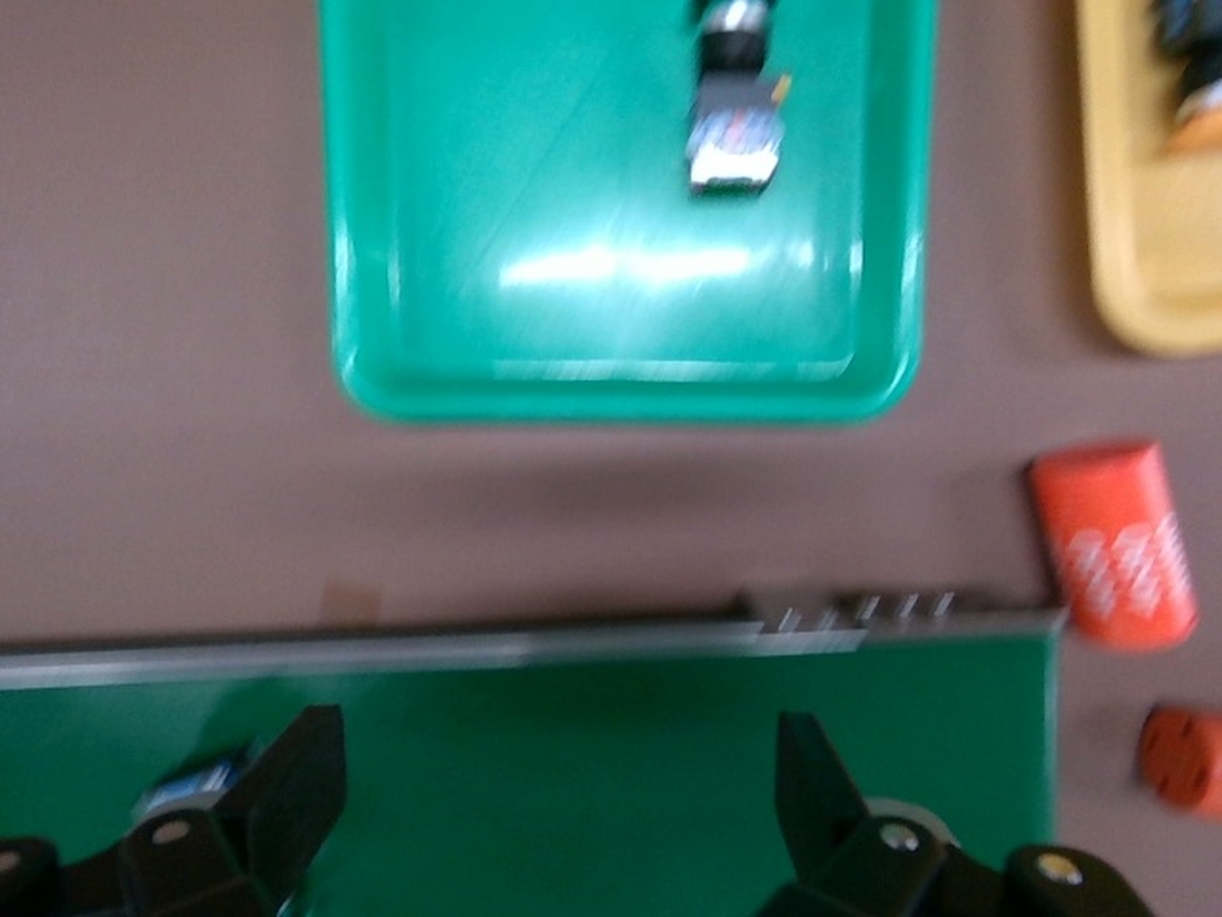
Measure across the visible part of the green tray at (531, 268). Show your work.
Real span ≈ 24.9 cm
Opposite edges: (331, 211), (925, 211)
Span in the image = 925 - 331 = 594 px
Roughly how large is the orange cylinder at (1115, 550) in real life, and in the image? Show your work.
Real span ≈ 9.0 cm
Opposite edges: (1091, 446), (1139, 650)
Span in the image = √((1139 - 1091)² + (650 - 446)²) = 210 px
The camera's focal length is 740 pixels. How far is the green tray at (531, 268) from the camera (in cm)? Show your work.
Distance from the camera = focal length · real span / span in the image = 740 · 24.9 / 594 = 31.0 cm
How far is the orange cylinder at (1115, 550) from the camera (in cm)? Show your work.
Distance from the camera = focal length · real span / span in the image = 740 · 9.0 / 210 = 31.7 cm
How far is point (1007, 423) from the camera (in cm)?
33.5
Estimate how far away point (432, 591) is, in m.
0.356
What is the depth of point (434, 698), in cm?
28.6
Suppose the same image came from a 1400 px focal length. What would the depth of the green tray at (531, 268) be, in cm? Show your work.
Distance from the camera = focal length · real span / span in the image = 1400 · 24.9 / 594 = 58.7 cm
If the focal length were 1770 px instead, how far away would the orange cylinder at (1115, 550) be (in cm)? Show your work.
Distance from the camera = focal length · real span / span in the image = 1770 · 9.0 / 210 = 75.9 cm
